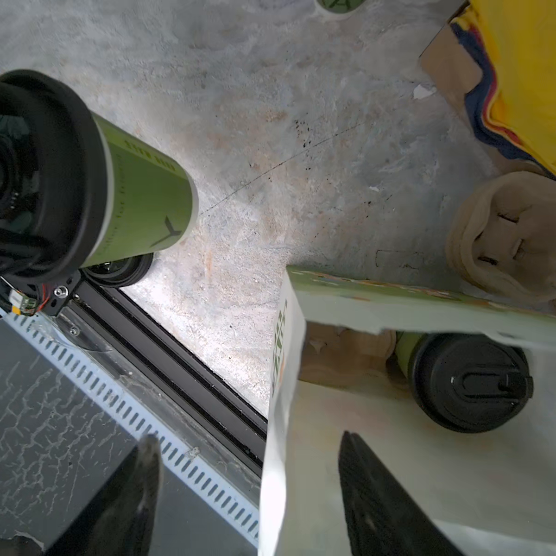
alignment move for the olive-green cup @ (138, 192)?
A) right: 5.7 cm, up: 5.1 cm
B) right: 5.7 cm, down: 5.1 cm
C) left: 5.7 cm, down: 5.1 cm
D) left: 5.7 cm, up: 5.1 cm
D
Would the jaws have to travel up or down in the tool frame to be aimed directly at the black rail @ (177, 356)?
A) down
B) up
A
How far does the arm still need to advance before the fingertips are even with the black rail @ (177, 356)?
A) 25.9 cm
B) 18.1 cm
A
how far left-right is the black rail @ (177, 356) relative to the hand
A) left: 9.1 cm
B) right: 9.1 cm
A
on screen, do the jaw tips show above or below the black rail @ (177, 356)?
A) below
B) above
A
